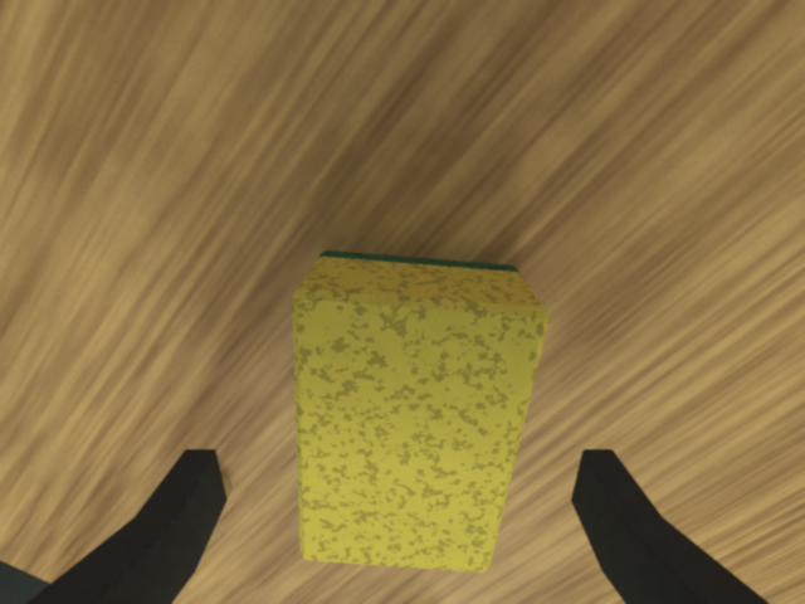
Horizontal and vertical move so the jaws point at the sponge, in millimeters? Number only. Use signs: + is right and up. 3, 25
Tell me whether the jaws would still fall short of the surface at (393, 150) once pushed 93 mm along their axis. no
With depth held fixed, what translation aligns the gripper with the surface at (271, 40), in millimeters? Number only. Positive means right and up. -36, 121
